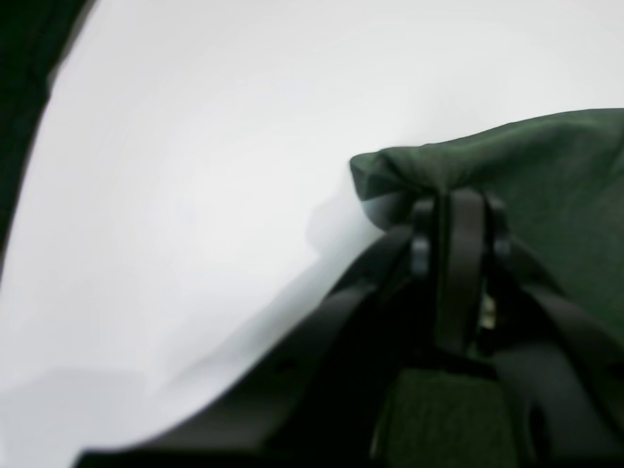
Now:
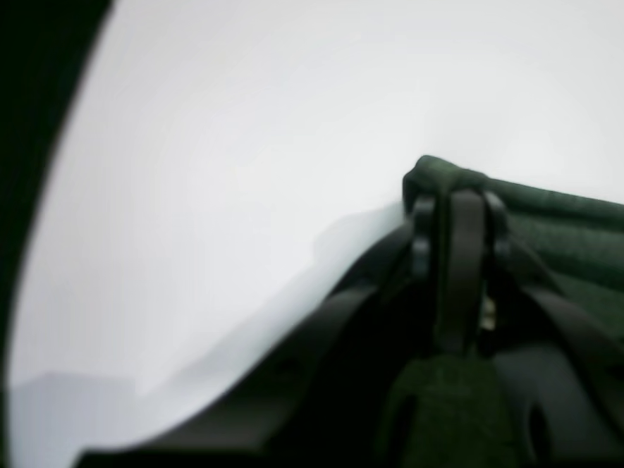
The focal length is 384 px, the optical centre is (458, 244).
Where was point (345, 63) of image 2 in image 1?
[327, 140]
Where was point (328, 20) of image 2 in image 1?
[307, 93]
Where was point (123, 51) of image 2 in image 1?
[76, 145]
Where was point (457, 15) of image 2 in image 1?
[448, 76]
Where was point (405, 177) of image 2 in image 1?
hidden
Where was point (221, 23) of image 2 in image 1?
[186, 105]
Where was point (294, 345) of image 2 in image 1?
on the gripper
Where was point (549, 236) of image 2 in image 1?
hidden
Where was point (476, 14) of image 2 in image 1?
[468, 74]
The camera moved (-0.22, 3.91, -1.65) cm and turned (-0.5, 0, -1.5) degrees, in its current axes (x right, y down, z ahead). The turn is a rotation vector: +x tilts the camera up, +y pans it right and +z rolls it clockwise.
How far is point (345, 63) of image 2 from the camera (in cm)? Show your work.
Match in image 1: (327, 140)
Lens distortion: small
Corrected for the turn = (327, 140) rotated by (0.5, 0, 1.5) degrees = (329, 133)
Disparity in y = 133 - 63 = 70 px
Pixels from centre = 133 - 244 = -111 px
Depth = (focal length × move down - pixels from centre × move ahead) / disparity = (384 × 3.91 - (-111) × (-1.65)) / 70 = (1501.44 - 183.15) / 70 = 1318.29 / 70 = 18.8 cm
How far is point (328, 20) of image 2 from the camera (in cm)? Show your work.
Match in image 1: (307, 93)
Lens distortion: small
Corrected for the turn = (307, 93) rotated by (0.5, 0, 1.5) degrees = (311, 85)
Disparity in y = 85 - 20 = 65 px
Pixels from centre = 85 - 244 = -159 px
Depth = (focal length × move down - pixels from centre × move ahead) / disparity = (384 × 3.91 - (-159) × (-1.65)) / 65 = (1501.44 - 262.35) / 65 = 1239.09 / 65 = 19.1 cm
